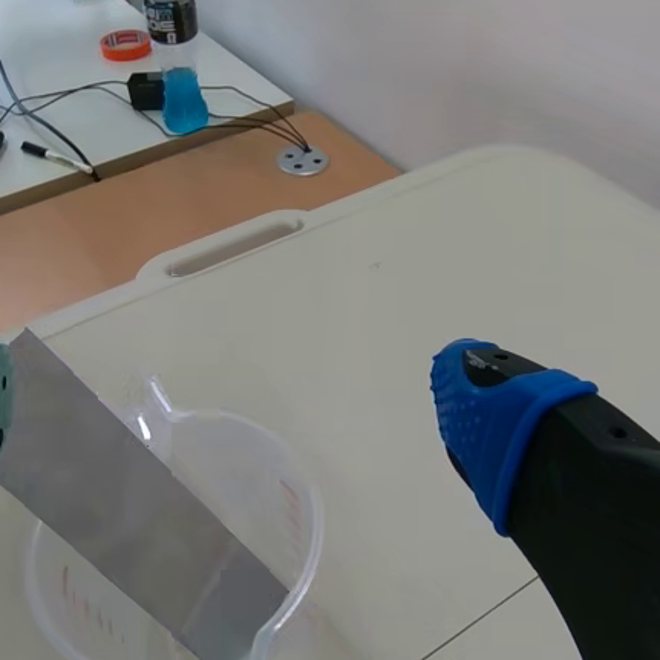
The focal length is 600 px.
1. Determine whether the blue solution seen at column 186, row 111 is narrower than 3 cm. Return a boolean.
False
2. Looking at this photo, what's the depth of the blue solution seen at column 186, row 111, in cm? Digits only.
89.1
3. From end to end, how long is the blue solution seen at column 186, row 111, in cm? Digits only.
9.1
